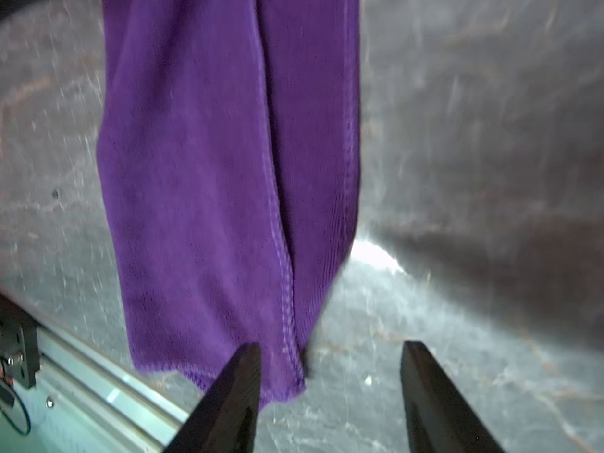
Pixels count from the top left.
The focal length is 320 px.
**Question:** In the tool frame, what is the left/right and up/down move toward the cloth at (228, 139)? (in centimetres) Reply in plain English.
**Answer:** The in-plane displacement from the gripper axis to the cloth at (228, 139) amounts to 5.0cm to the left and 3.3cm up.

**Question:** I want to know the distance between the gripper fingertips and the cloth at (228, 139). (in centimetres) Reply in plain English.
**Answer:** Measured at the fingertips, my distance to the cloth at (228, 139) is 10.7cm.

